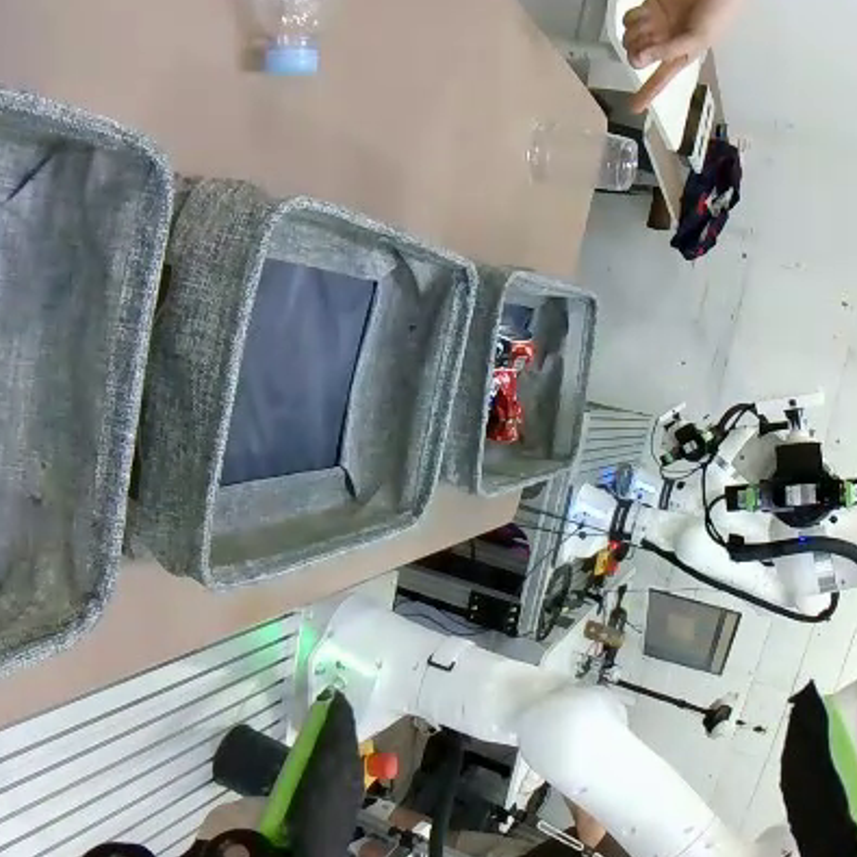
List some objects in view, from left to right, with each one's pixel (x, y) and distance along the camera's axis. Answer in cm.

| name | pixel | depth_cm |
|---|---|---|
| gray fabric basket | [205, 530] | 38.6 |
| gray fabric basket | [554, 389] | 95.8 |
| black backpack | [708, 196] | 269.2 |

